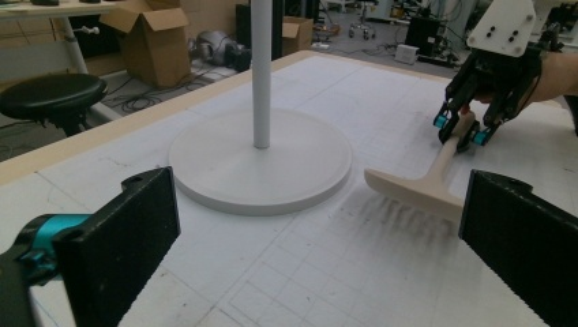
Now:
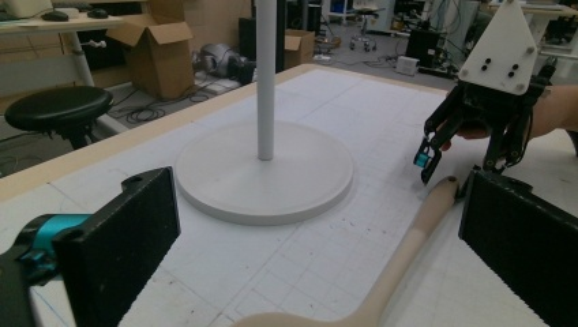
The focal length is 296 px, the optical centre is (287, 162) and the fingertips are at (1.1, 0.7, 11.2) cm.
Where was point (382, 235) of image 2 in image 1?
[382, 225]
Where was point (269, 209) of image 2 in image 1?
[265, 198]
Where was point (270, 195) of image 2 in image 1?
[266, 184]
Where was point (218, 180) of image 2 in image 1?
[213, 169]
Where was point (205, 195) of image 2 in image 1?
[198, 184]
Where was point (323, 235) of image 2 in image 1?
[321, 225]
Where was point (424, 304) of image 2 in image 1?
[425, 296]
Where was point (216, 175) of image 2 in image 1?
[210, 163]
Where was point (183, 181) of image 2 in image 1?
[176, 171]
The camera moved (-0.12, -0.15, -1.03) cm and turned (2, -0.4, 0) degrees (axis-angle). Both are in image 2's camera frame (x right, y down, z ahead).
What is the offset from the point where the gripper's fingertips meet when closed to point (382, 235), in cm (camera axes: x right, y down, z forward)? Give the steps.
Same point in image 1: (382, 225)
Lens distortion: small
With the camera's turn undone = (382, 225) rotated by (-2, 0.4, 0) degrees = (385, 236)
Shift in x = 385 - 382 = 3 px, too small to triangulate
Depth ≈ 26.9 cm
Right of the camera = (x - centre x) · depth / focal length = (382 - 287) · 26.9 / 296 = 8.6 cm
Down from the camera = (y - centre y) · depth / focal length = (235 - 162) · 26.9 / 296 = 6.6 cm
From the fingertips = (right, down, depth) - fingertips = (8.6, 6.6, 26.9) - (1.1, 0.7, 11.2) = (7.5, 5.9, 15.7) cm
Is that point where the fingertips would close? no
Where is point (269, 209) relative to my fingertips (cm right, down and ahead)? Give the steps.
Same point in image 1: (265, 198)
Lens distortion: small
With the camera's turn undone = (265, 198) rotated by (-2, 0.4, 0) degrees = (267, 209)
Shift in x = 267 - 269 = -2 px, too small to triangulate
Depth ≈ 27.6 cm
Right of the camera = (x - centre x) · depth / focal length = (269 - 287) · 27.6 / 296 = -1.7 cm
Down from the camera = (y - centre y) · depth / focal length = (209 - 162) · 27.6 / 296 = 4.4 cm
From the fingertips = (right, down, depth) - fingertips = (-1.7, 4.4, 27.6) - (1.1, 0.7, 11.2) = (-2.8, 3.7, 16.4) cm
Is that point where the fingertips would close? no
